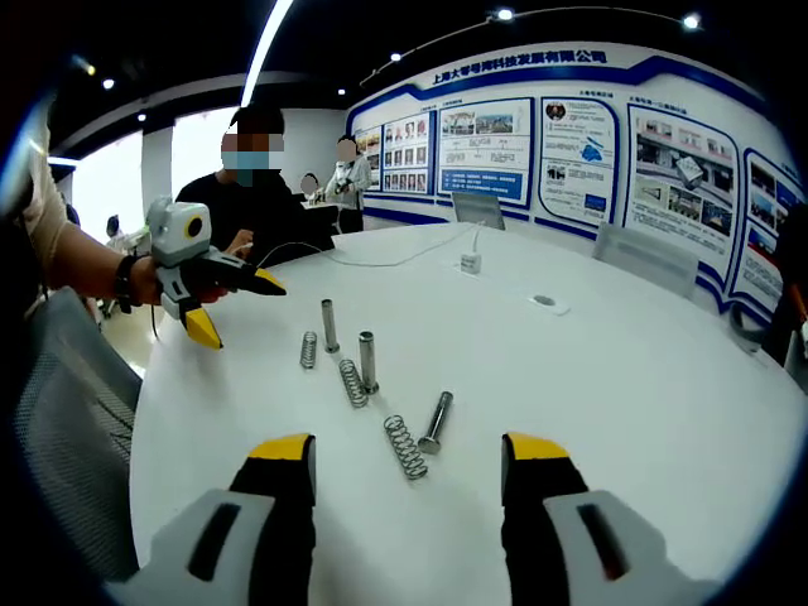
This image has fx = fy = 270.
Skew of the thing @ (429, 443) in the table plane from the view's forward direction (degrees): 24
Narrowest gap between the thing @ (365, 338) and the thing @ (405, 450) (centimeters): 3.3
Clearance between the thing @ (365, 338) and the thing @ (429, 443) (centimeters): 5.7
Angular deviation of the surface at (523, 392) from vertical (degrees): 90
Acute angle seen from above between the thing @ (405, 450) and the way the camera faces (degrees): 22
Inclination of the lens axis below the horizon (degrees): 26
